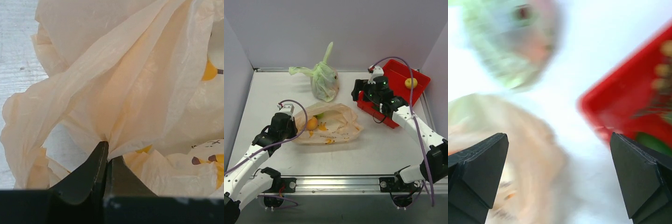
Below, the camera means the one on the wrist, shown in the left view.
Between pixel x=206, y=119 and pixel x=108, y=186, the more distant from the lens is pixel x=206, y=119.
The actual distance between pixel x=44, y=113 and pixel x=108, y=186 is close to 9.0 cm.
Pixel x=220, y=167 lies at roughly 21.2 cm from the camera.
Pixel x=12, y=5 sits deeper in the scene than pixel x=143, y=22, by 7.9 cm.
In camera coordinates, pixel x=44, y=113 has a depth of 15.7 cm.
